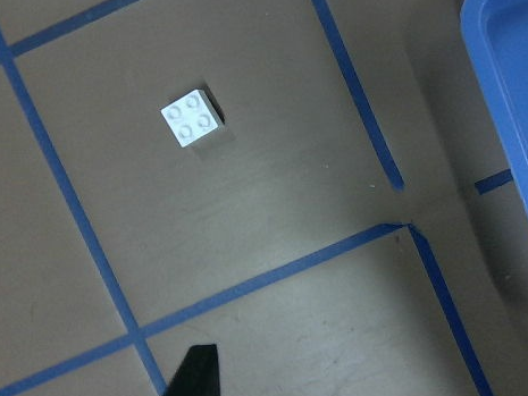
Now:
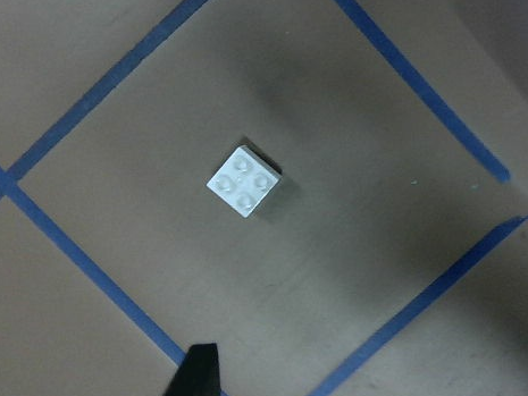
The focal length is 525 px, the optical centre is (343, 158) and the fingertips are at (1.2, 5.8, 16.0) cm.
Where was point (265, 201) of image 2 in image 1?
[202, 139]
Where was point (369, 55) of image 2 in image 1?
[325, 53]
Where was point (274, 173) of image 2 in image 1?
[217, 119]
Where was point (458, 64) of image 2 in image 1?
[392, 84]
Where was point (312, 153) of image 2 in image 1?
[254, 115]
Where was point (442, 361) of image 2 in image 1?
[299, 318]
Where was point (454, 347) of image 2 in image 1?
[312, 310]
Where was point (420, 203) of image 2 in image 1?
[325, 185]
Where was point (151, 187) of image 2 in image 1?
[117, 98]
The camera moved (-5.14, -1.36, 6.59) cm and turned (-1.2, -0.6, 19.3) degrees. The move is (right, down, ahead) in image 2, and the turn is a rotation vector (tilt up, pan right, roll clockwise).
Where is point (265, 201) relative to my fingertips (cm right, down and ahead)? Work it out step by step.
In image 1: (202, 139)
Lens distortion: small
With the camera's turn undone = (202, 139) rotated by (1.2, 0.6, -19.3) degrees = (208, 175)
Parallax in x = 208 - 265 = -57 px
Pixels from centre = 208 - 343 = -135 px
Depth = (focal length * move right - pixels from centre * move ahead) / parallax = (525 * (-5.14) - (-135) * 6.59) / (-57) = (-2698.5 - (-889.65)) / (-57) = -1808.85 / (-57) = 31.7 cm
Right of the camera = (x - centre x) * depth / focal length = (265 - 343) * 31.7 / 525 = -4.7 cm
Down from the camera = (y - centre y) * depth / focal length = (201 - 158) * 31.7 / 525 = 2.6 cm
From the fingertips = (right, down, depth) - fingertips = (-4.7, 2.6, 31.7) - (1.2, 5.8, 16.0) = (-5.9, -3.2, 15.7) cm
Is that point where the fingertips would close? no
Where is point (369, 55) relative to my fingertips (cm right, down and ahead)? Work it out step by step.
In image 1: (325, 53)
Lens distortion: small
With the camera's turn undone = (325, 53) rotated by (1.2, 0.6, -19.3) degrees = (295, 53)
Parallax in x = 295 - 369 = -74 px
Pixels from centre = 295 - 343 = -48 px
Depth = (focal length * move right - pixels from centre * move ahead) / parallax = (525 * (-5.14) - (-48) * 6.59) / (-74) = (-2698.5 - (-316.32)) / (-74) = -2382.18 / (-74) = 32.2 cm
Right of the camera = (x - centre x) * depth / focal length = (369 - 343) * 32.2 / 525 = 1.6 cm
Down from the camera = (y - centre y) * depth / focal length = (55 - 158) * 32.2 / 525 = -6.3 cm
From the fingertips = (right, down, depth) - fingertips = (1.6, -6.3, 32.2) - (1.2, 5.8, 16.0) = (0.4, -12.1, 16.2) cm
Is that point where the fingertips would close? no
